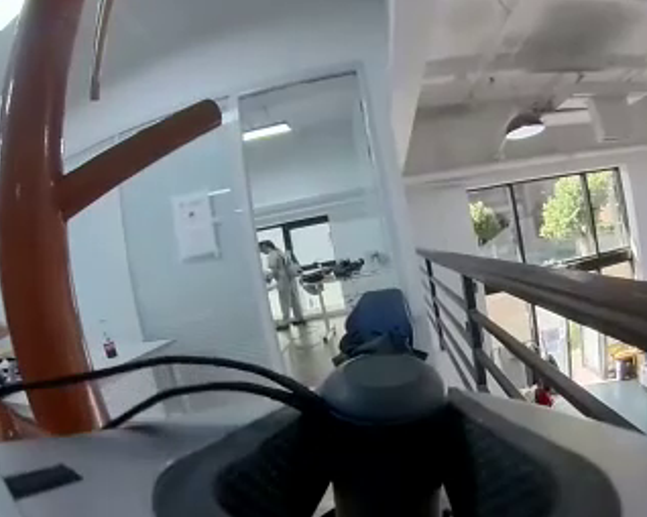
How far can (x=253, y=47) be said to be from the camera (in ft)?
6.90

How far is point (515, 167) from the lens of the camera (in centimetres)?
441.3

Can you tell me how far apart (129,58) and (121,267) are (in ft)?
5.94

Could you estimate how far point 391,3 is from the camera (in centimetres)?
114.9

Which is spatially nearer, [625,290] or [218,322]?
[625,290]

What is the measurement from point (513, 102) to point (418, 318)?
15.351ft

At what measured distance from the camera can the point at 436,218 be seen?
4852mm

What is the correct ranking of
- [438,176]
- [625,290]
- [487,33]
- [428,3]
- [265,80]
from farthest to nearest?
[438,176] → [487,33] → [265,80] → [428,3] → [625,290]

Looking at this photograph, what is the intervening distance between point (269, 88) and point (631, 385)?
25.370 feet

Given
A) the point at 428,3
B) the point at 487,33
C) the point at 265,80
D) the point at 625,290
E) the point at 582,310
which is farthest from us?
the point at 487,33

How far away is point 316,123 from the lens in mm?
2354

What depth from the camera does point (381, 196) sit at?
1.97m

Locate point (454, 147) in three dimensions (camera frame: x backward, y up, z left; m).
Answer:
(-4.549, 1.847, -2.122)

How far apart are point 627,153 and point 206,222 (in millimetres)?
7153

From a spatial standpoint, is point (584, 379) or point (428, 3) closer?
point (428, 3)

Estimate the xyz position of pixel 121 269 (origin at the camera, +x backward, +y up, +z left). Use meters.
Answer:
(-2.424, -0.105, 1.682)

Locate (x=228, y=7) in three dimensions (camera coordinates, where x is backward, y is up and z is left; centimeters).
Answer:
(-210.8, 203.4, 87.5)

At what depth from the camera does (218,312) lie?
2282 millimetres

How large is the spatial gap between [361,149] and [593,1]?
328.7cm

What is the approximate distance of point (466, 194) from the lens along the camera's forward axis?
186.45 inches

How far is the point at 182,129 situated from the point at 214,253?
222.7cm

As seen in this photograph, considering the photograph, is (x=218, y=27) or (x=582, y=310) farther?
(x=218, y=27)

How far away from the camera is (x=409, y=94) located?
2012mm
